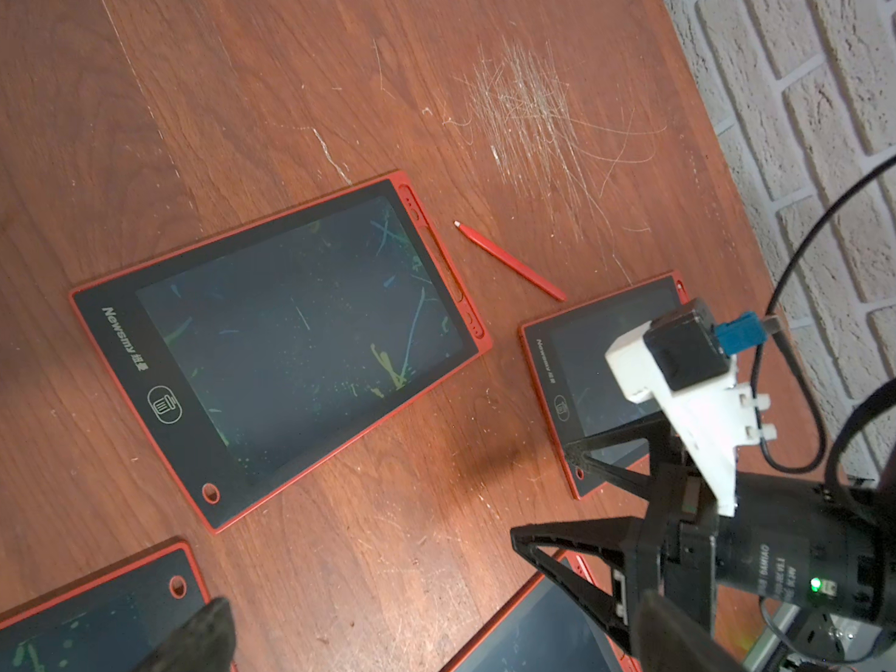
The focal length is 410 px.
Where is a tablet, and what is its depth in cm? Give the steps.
Pixel: (279, 332)
Opposite edges: (137, 416), (439, 242)
Span in pixels = sqrt((439 - 137)^2 + (416 - 242)^2) = 349 px
Physical span ≈ 21.8 cm
Depth = focal length * physical span / span in pixels = 410 * 21.8 / 349 = 25.6 cm
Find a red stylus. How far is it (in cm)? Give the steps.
Pixel: (474, 236)
Opposite edges: (454, 222), (565, 300)
Span in pixels = sqrt((565 - 454)^2 + (300 - 222)^2) = 136 px
Physical span ≈ 11.3 cm
Depth = focal length * physical span / span in pixels = 410 * 11.3 / 136 = 34.1 cm
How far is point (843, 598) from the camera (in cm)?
18.3
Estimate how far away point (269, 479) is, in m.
0.242
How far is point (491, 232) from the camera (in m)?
0.334
